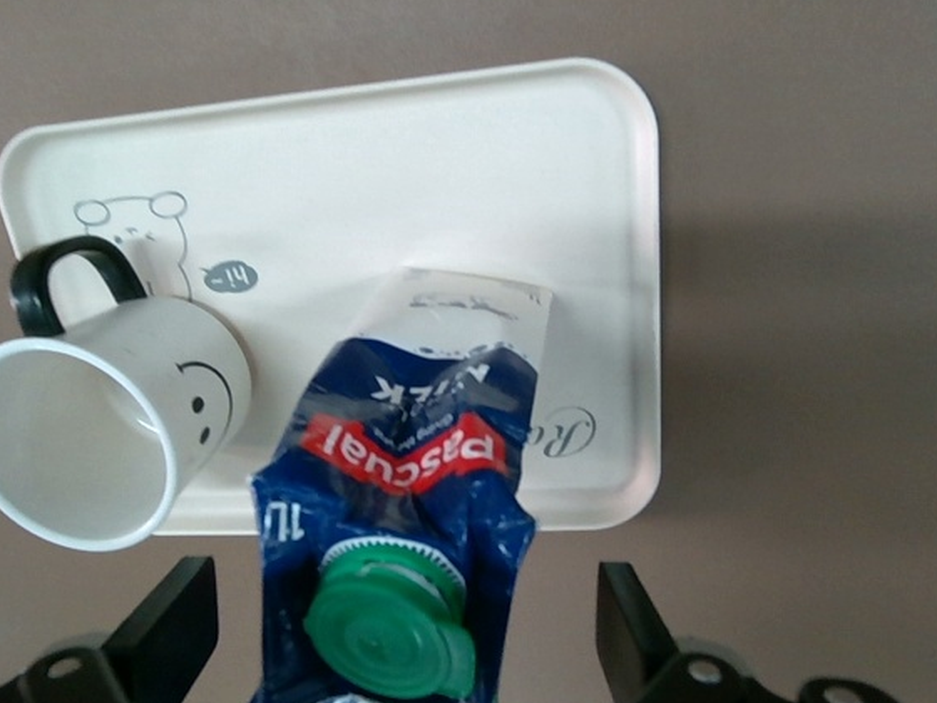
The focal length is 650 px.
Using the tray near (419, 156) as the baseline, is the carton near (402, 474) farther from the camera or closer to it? closer
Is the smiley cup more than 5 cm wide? yes
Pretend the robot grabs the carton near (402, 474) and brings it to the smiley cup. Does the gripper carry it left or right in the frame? left
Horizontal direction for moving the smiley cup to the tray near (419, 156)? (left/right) right
